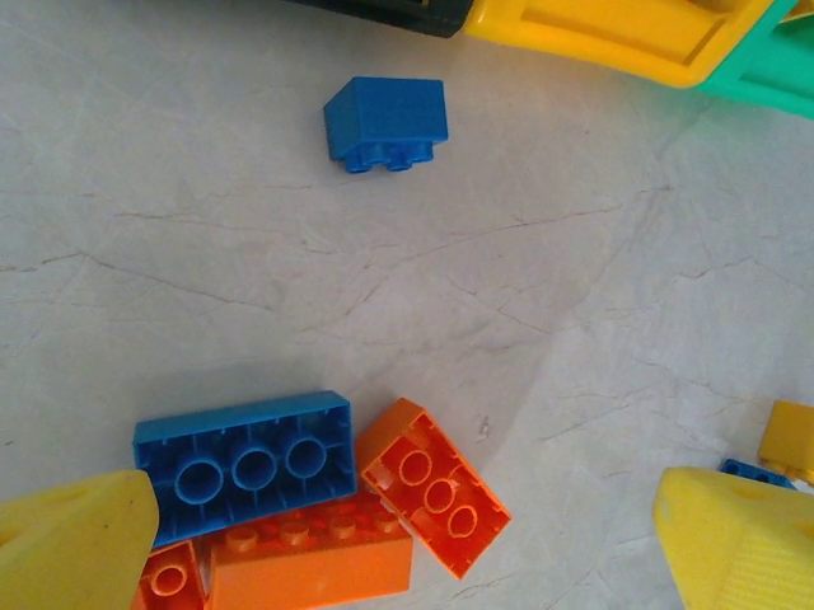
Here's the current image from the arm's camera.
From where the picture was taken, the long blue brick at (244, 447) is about 151 mm away.
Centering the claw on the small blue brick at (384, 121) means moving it 5 mm left and 56 mm up.
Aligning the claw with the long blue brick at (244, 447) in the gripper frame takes 48 mm left and 32 mm down.
